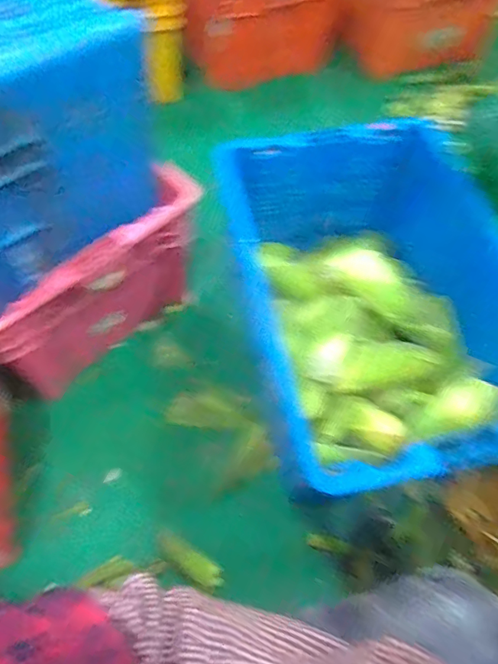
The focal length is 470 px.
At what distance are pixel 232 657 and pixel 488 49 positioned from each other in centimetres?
169.7

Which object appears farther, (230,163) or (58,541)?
(230,163)

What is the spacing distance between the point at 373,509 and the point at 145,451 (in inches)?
16.34

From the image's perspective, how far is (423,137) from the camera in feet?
2.846

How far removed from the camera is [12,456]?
0.796 m

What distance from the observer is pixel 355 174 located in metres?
0.922

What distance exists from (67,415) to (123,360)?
14.5 cm

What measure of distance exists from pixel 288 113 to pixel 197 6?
38.2 cm

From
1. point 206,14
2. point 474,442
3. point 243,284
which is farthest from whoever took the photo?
point 206,14

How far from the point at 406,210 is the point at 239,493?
25.00 inches

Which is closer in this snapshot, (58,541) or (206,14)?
(58,541)

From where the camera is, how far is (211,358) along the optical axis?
0.933 metres

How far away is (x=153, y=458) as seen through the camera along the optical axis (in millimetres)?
860

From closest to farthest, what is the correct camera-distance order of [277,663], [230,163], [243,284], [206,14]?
[277,663]
[230,163]
[243,284]
[206,14]

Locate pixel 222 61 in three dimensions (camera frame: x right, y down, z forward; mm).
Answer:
(-78, -757, 1313)

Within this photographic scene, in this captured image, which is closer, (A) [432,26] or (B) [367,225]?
(B) [367,225]

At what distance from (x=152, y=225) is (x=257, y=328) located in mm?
298

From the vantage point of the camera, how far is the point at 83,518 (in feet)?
2.623

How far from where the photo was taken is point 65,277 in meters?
0.657

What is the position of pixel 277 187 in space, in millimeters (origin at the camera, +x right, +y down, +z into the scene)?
(52, -279, 912)

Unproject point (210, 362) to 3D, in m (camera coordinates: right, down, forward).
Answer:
(-0.077, 0.060, 0.931)

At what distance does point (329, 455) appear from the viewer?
600 millimetres

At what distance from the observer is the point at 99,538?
0.790 metres
